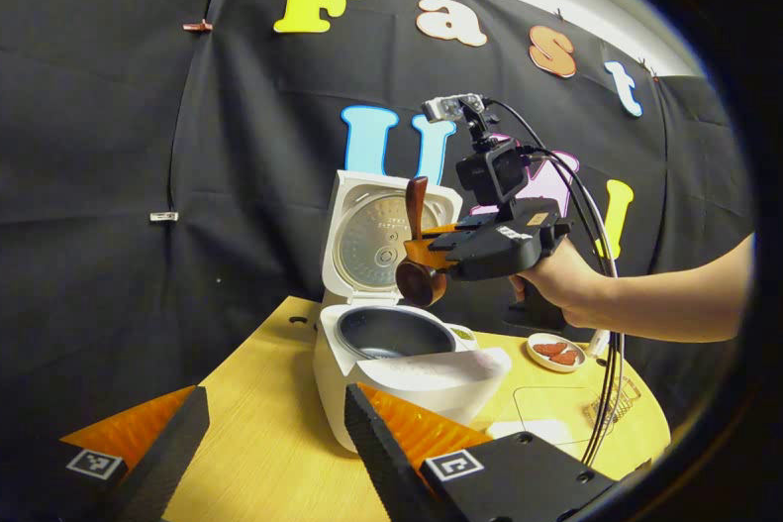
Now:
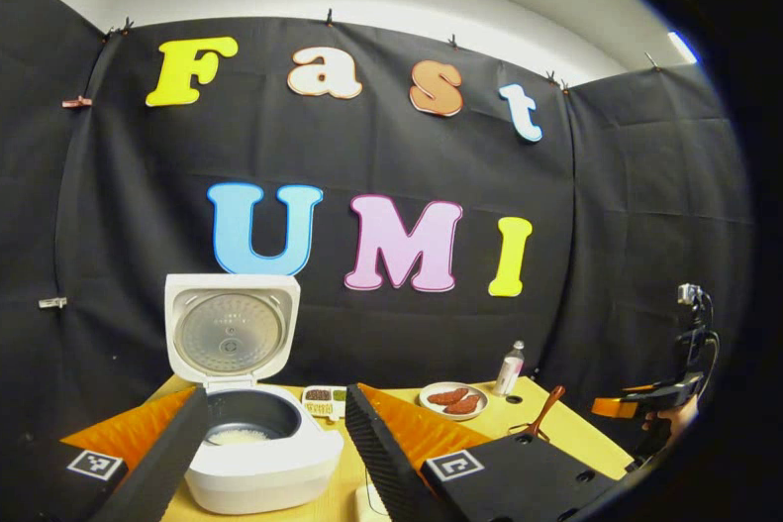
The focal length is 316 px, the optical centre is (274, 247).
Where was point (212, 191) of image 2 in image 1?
[346, 112]
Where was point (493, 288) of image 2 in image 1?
[598, 246]
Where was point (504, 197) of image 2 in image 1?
[611, 161]
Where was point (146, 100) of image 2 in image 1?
[273, 26]
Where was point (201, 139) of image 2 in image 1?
[334, 64]
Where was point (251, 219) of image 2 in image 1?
[386, 142]
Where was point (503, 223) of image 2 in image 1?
[610, 184]
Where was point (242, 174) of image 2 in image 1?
[377, 99]
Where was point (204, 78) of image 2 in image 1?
[333, 12]
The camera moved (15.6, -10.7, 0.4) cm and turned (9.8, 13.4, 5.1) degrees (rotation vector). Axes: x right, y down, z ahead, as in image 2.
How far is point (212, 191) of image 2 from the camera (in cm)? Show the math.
Same point in image 1: (346, 112)
Lens distortion: too large to triangulate
Depth ≈ 88.8 cm
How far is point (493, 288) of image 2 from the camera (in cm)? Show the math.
Same point in image 1: (598, 246)
Lens distortion: too large to triangulate
Depth ≈ 81.9 cm
